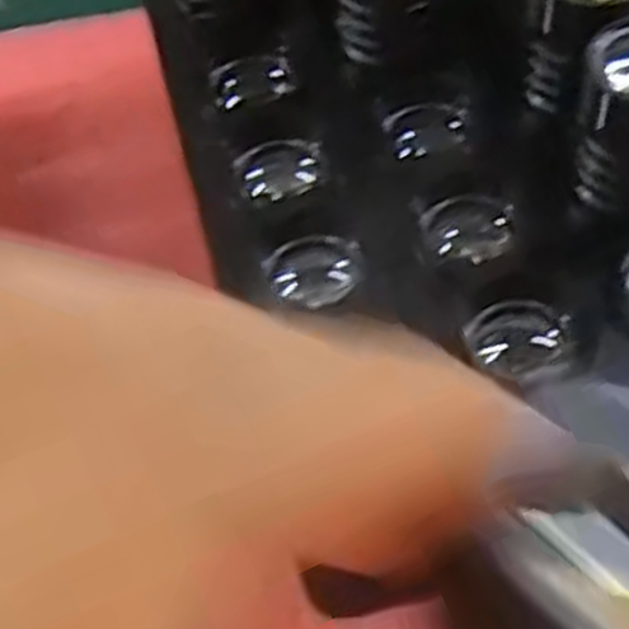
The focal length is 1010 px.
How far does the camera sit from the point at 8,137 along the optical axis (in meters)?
0.32

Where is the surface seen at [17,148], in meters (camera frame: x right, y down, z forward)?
(-0.090, -0.051, 0.313)

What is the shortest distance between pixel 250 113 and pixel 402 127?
0.108 feet

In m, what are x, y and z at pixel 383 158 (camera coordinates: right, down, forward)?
(0.014, -0.032, 0.208)

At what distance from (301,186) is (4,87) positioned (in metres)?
0.17

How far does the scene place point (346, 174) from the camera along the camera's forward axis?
0.21 m

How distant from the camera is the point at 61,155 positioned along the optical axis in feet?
1.01

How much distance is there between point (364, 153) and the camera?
20.9 cm

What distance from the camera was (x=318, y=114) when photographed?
0.22m

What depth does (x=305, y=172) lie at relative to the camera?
0.21 meters

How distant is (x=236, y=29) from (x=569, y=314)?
3.97 inches

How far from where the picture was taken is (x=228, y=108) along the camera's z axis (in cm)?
22.0

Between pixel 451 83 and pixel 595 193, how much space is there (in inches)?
1.70

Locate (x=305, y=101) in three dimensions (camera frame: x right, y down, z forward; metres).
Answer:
(-0.002, -0.046, 0.218)

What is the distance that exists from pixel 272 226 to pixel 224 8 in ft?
0.19

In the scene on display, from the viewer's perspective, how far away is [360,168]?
20.7 centimetres

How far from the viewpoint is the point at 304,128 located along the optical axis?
0.703ft

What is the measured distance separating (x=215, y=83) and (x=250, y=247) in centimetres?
4.6
